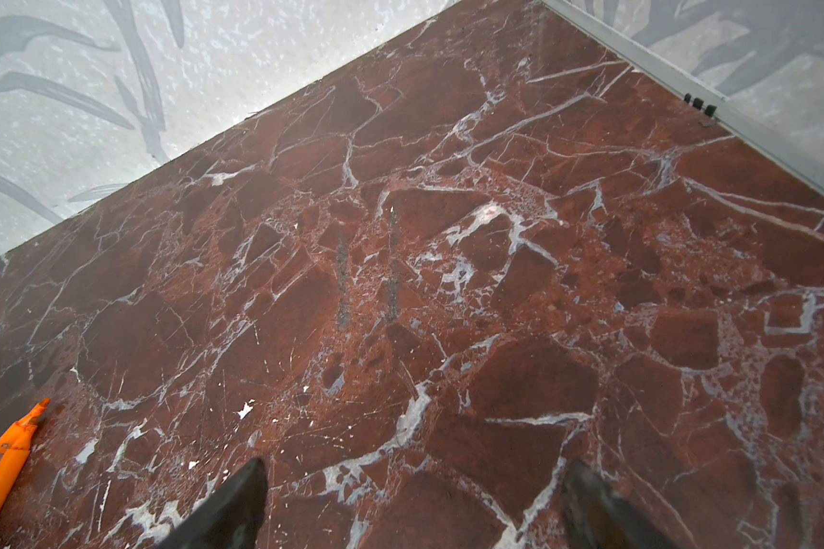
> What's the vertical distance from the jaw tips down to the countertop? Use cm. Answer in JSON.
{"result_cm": 10.7}
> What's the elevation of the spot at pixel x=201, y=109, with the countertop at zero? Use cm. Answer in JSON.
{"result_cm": 2.1}
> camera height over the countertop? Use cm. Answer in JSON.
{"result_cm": 20.9}
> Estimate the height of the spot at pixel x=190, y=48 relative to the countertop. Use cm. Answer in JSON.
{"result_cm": 7.9}
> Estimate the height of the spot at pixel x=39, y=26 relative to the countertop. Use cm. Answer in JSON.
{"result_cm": 15.5}
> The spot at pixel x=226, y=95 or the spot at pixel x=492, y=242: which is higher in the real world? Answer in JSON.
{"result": "spot at pixel x=226, y=95"}
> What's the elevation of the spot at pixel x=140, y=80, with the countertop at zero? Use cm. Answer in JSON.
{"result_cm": 7.7}
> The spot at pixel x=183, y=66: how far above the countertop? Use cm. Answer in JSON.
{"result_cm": 6.8}
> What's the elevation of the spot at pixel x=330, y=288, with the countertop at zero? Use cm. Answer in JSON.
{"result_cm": 0.0}
